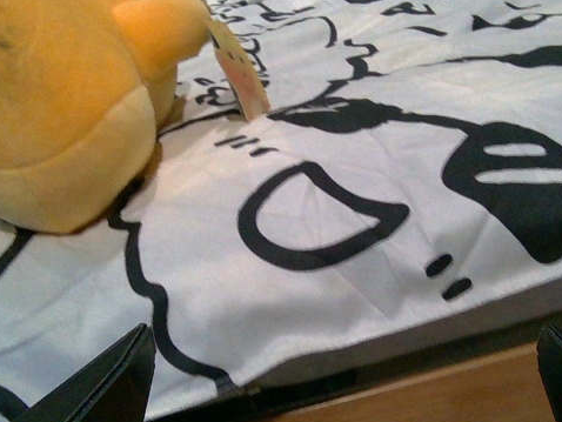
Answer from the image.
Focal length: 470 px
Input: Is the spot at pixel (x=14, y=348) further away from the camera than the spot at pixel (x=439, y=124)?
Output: No
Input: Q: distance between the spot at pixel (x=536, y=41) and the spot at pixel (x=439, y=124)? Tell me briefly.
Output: The distance is about 21.3 cm.
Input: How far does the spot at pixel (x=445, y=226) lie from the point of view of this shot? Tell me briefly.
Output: Roughly 20.8 cm.
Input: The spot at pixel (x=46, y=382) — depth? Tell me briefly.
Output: Maybe 18.5 cm.
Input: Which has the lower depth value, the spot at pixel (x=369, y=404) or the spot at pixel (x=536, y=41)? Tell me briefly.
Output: The spot at pixel (x=369, y=404) is closest.
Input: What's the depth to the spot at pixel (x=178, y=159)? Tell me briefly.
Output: 27.2 cm, roughly.
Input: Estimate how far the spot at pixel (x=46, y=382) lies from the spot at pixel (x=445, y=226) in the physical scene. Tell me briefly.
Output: Close to 17.9 cm.
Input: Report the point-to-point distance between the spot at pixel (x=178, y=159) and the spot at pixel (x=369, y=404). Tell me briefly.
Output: Just about 17.9 cm.
